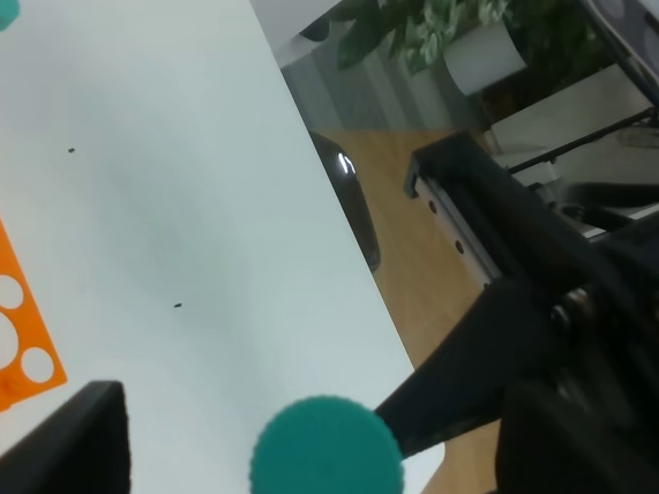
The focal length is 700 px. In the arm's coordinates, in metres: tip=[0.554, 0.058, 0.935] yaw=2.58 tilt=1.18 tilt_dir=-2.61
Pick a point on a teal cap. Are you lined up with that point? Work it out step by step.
Teal cap: at (327, 462)
Spot straight below the gripper: left of the picture
Error right in the picture ≈ -0.016 m (measured parallel to the ground, though from here the point appears right of the landing spot)
Error up in the picture ≈ -0.012 m
Picture right, in the arm's axes = (cos(yaw), sin(yaw)) = (cos(2.58), sin(2.58)) = (-0.846, 0.533)
Picture up, in the arm's axes = (-sin(yaw), cos(yaw)) = (-0.533, -0.846)
Move = error right × picture right + error up × picture up = -0.016 × (-0.846, 0.533) + (-0.012) × (-0.533, -0.846) = (0.020, 0.002) m
New position = tip + move = (0.554, 0.058) + (0.020, 0.002) = (0.574, 0.060) m
Distance to move = √(0.020² + 0.002²) = 0.02010 m
Lined up (within 0.02 m)? 0.02010 ≥ 0.02, so no
